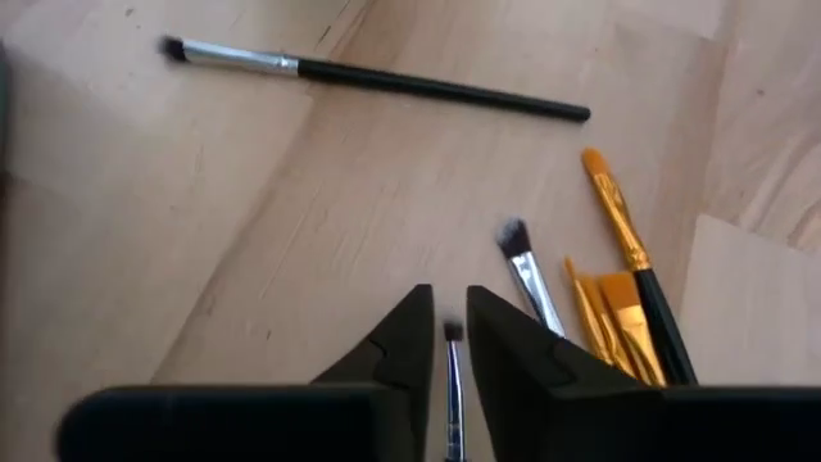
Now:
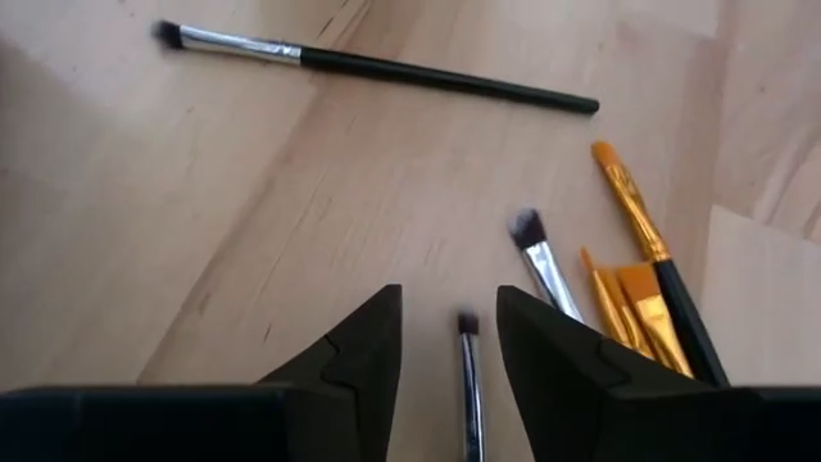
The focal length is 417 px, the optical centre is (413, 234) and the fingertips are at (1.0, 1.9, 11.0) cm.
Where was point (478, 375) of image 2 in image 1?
[460, 379]
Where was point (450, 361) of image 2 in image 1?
[438, 365]
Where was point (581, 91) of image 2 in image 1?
[574, 99]
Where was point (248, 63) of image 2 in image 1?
[248, 74]
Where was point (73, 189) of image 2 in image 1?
[89, 199]
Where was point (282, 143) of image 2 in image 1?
[282, 153]
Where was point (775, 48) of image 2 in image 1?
[776, 48]
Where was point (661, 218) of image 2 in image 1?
[645, 228]
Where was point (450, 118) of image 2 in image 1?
[444, 127]
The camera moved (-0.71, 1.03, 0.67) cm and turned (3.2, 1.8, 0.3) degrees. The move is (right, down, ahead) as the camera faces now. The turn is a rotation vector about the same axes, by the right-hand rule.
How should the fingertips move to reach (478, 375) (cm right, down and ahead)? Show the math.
Same point in image 1: (460, 379)
Lens distortion: small
Without the rotation = (460, 379) rotated by (-3.2, -1.8, -0.3) degrees = (448, 405)
Parallax in x = 448 − 478 = -30 px
Pixels from centre = 448 − 413 = 35 px
Depth = (focal length × move right − pixels from centre × move ahead) / parallax = (417 × (-0.71) − 35 × 0.67) / (-30) = (-296.07 − 23.45) / (-30) = -319.52 / (-30) = 10.7 cm
Right of the camera = (x − centre x) × depth / focal length = (478 − 413) × 10.7 / 417 = 1.7 cm
Down from the camera = (y − centre y) × depth / focal length = (375 − 234) × 10.7 / 417 = 3.6 cm
Offset = (right, down, depth) − fingertips = (1.7, 3.6, 10.7) − (1.0, 1.9, 11.0) = (0.7, 1.7, -0.3) cm
Would closing now pinch that exact spot? maybe
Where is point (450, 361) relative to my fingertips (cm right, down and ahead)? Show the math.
Same point in image 1: (438, 365)
Lens distortion: small
Without the rotation = (438, 365) rotated by (-3.2, -1.8, -0.3) degrees = (426, 391)
Parallax in y = 391 − 361 = 30 px
Pixels from centre = 391 − 234 = 157 px
Depth = (focal length × move down − pixels from centre × move ahead) / parallax = (417 × 1.03 − 157 × 0.67) / 30 = (429.51 − 105.19) / 30 = 324.32 / 30 = 10.8 cm
Right of the camera = (x − centre x) × depth / focal length = (450 − 413) × 10.8 / 417 = 1.0 cm
Down from the camera = (y − centre y) × depth / focal length = (361 − 234) × 10.8 / 417 = 3.3 cm
Offset = (right, down, depth) − fingertips = (1.0, 3.3, 10.8) − (1.0, 1.9, 11.0) = (0.0, 1.4, -0.2) cm
Would closing now pinch that exact spot? maybe
